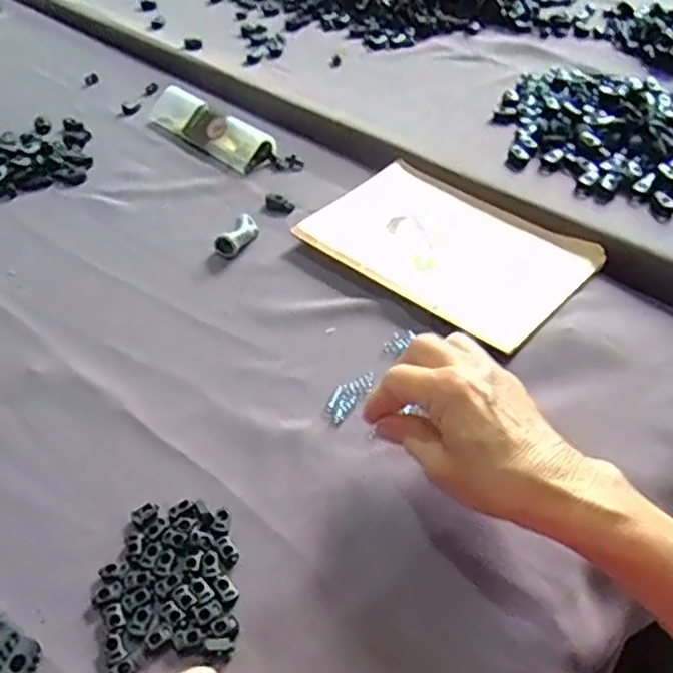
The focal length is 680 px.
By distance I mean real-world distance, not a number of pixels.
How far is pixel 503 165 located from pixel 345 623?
16.57 inches

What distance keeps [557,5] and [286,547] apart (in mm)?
830

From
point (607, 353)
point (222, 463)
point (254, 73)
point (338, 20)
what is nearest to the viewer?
point (222, 463)

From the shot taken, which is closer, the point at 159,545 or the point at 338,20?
the point at 159,545

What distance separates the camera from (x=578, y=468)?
0.32 meters

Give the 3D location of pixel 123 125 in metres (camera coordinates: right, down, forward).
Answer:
(-0.227, -0.224, 0.719)

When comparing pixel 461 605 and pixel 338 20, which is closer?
pixel 461 605

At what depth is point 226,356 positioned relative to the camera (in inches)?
18.84

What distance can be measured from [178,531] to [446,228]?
12.65 inches

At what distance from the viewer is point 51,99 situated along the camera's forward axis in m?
0.77

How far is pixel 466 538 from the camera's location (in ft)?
1.20

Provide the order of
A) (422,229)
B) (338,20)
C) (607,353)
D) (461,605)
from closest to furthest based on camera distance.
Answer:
(461,605), (607,353), (422,229), (338,20)

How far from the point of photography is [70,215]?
612 millimetres

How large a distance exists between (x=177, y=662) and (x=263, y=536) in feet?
0.25

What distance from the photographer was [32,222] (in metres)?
0.60

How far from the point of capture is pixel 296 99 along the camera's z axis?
711mm

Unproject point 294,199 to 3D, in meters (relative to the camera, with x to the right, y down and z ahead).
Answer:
(-0.039, -0.128, 0.630)

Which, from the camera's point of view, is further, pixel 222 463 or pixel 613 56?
pixel 613 56

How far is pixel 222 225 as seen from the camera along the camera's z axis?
59.2 centimetres

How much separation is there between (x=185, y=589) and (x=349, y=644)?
89mm

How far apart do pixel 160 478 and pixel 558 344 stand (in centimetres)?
27.7

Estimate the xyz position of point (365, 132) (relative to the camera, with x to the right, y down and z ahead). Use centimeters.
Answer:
(2.8, -20.1, 66.7)

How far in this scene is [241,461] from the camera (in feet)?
1.35
